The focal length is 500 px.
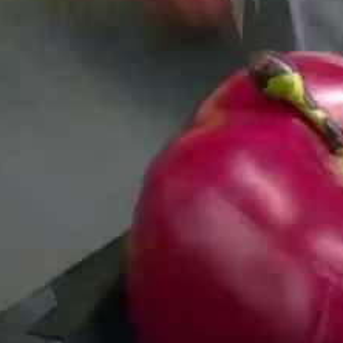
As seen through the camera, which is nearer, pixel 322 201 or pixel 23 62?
pixel 322 201

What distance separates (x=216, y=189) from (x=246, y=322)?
0.017m

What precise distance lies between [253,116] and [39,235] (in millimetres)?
259

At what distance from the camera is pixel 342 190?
66mm

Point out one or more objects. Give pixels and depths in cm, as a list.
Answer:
- red apple (342, 249): 5.9 cm

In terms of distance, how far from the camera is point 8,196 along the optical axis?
32.2 cm

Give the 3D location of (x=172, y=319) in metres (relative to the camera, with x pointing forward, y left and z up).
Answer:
(0.071, 0.000, -0.020)

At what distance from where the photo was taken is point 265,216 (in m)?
0.063

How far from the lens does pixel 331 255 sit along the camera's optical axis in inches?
2.30

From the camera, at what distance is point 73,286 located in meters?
0.078

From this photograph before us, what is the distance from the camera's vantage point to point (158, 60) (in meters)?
0.319

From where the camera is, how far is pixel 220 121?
0.076 m

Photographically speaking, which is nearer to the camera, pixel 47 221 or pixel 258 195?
pixel 258 195

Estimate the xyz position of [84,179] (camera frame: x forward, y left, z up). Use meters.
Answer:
(0.315, 0.049, -0.005)

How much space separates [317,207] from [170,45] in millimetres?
270

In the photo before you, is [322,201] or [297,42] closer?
[322,201]

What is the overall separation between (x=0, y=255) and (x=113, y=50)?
139mm

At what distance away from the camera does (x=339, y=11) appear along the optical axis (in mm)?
303
